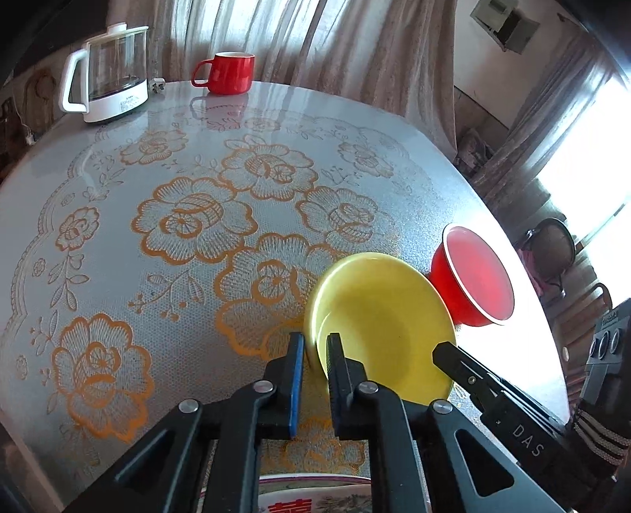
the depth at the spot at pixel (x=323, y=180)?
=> About 0.266 metres
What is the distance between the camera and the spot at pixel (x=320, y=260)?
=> About 0.203 metres
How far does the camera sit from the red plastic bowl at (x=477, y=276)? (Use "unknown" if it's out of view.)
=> About 0.222 metres
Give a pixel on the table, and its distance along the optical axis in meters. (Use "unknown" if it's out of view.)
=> (x=178, y=276), 0.157 metres
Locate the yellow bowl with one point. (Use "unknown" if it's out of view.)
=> (x=387, y=324)
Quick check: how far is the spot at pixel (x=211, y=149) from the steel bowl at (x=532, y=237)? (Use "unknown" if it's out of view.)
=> unknown
